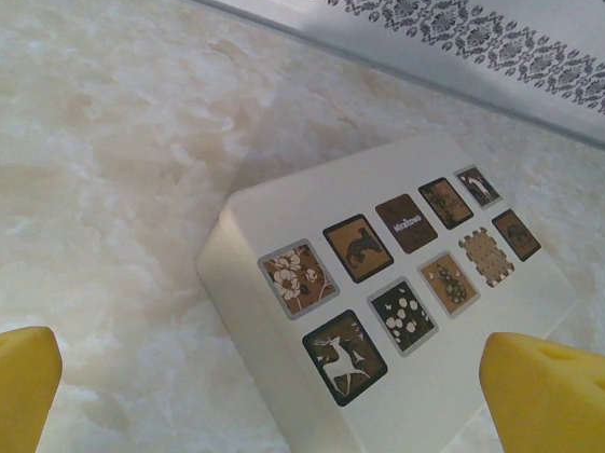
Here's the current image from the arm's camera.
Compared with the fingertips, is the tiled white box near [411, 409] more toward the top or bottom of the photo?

bottom

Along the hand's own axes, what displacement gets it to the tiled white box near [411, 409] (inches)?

3.0 in right / 5.1 in down / 3.3 in forward

